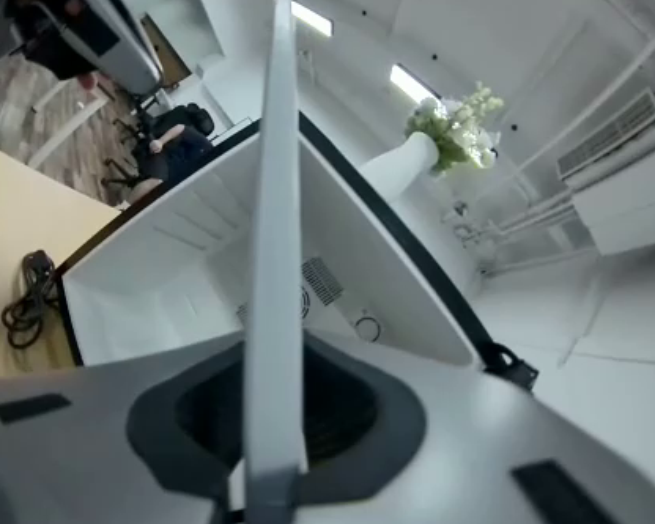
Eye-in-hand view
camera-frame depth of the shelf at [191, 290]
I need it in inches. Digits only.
17.1
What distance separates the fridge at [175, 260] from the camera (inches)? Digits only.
15.0
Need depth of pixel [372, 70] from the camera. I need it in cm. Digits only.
236.6
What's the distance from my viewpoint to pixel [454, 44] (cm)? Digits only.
154.7
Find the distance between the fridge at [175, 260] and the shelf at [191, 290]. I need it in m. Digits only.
0.079
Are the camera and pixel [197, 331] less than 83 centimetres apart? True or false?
True.
